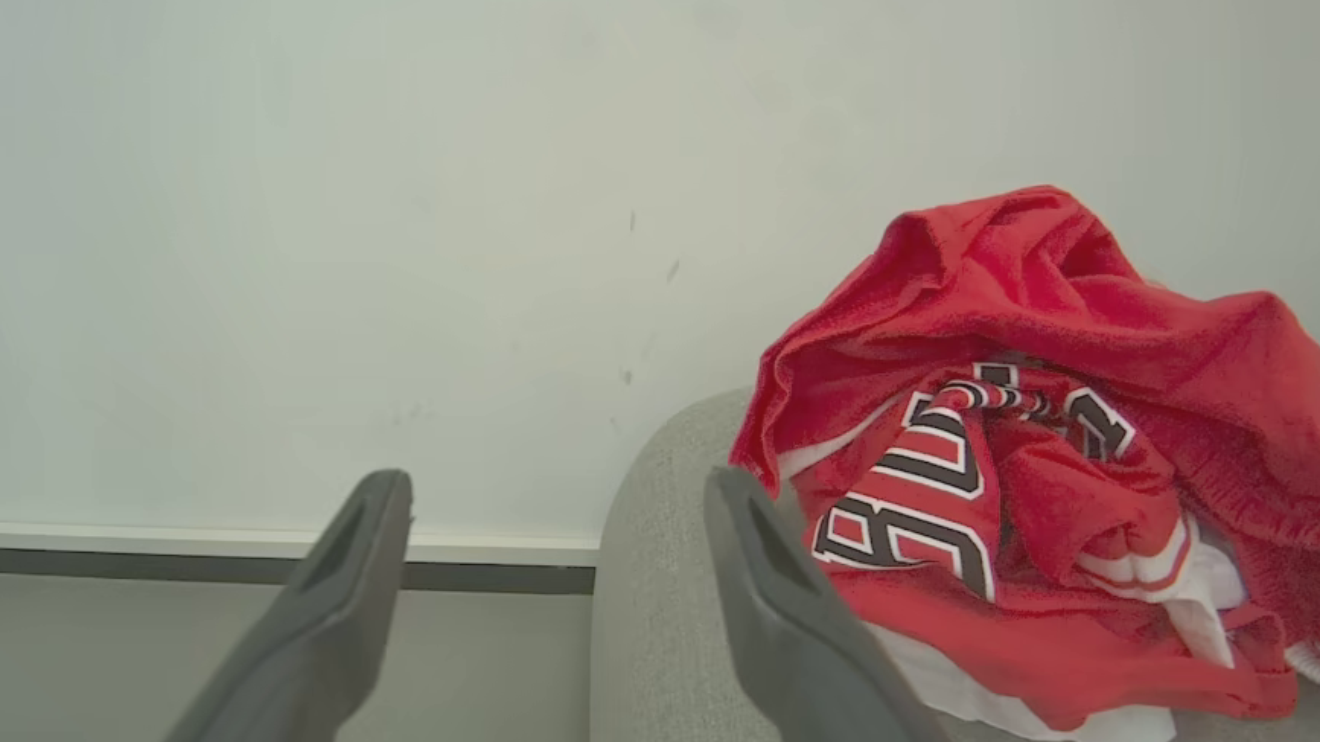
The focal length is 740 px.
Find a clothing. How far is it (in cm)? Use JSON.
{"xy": [1025, 410], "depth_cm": 24.3}
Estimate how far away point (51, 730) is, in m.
0.641
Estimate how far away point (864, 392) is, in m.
0.269
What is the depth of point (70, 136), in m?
0.512
